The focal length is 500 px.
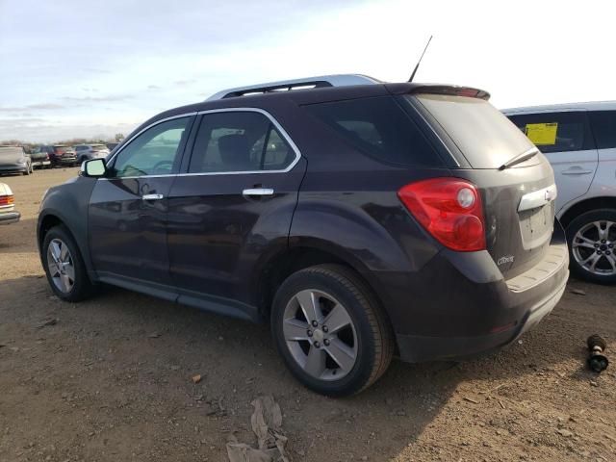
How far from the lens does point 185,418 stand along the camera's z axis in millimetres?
2857

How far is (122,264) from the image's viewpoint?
413 cm

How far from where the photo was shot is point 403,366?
11.0 feet

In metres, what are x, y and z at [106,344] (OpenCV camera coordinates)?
(-1.58, 0.88, 3.90)

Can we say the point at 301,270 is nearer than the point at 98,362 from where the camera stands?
Yes

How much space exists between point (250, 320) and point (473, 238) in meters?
1.58

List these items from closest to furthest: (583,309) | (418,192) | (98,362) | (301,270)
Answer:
(418,192)
(301,270)
(98,362)
(583,309)

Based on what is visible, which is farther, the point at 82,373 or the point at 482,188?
the point at 82,373

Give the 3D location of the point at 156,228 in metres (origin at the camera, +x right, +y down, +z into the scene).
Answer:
(-1.14, -0.02, 3.74)

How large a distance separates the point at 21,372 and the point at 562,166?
200 inches

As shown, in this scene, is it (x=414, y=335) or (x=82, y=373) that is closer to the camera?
(x=414, y=335)

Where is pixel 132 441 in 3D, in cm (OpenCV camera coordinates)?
(-94, 112, 266)

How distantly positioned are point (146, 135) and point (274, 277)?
1760 millimetres

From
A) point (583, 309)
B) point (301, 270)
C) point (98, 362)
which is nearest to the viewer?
point (301, 270)

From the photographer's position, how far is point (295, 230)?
2.88 m

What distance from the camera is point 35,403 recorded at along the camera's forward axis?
3.06m

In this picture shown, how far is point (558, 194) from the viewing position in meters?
5.02

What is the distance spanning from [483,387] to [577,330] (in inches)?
48.9

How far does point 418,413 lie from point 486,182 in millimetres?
1346

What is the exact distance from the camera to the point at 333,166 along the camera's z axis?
281cm

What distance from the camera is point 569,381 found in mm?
3090

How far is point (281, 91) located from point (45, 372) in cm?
251

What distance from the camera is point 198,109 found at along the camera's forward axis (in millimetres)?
3697
